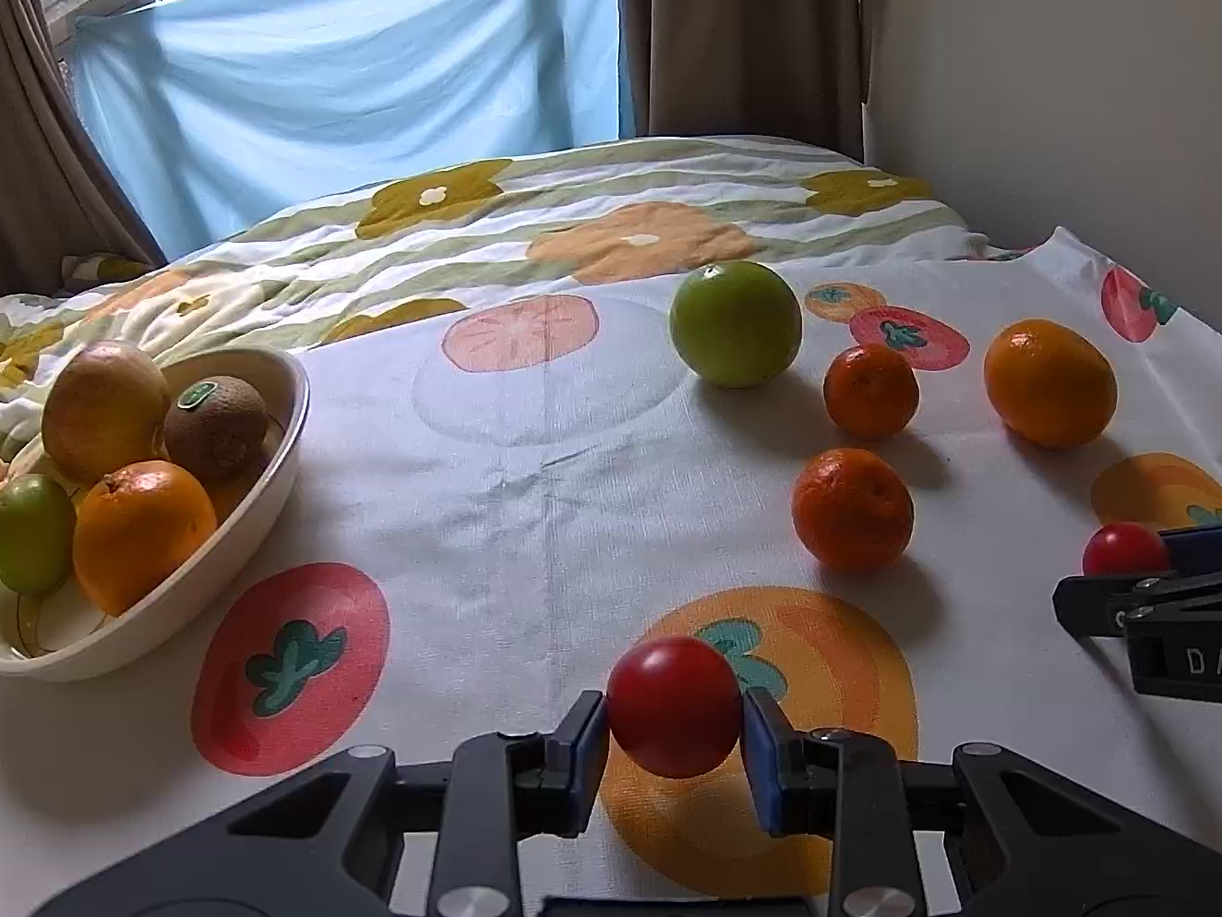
Can you estimate how wide the green fruit at pixel (736, 320) actually is (inches)? Round it. Tell me briefly.
That'd be about 2 inches.
Let me know the depth of the flowered quilt at pixel (480, 233). (Unit: inches) Round it. Tell me briefly.
The flowered quilt at pixel (480, 233) sits about 35 inches away.
Which one is more distant from the lens: the cloth at pixel (438, 45) or the green fruit at pixel (736, 320)? Tell me briefly.
My answer is the cloth.
how far is the cloth at pixel (438, 45) from the green fruit at pixel (736, 320) in real life
(Unit: inches) Round it. Tell me briefly.
Approximately 57 inches.
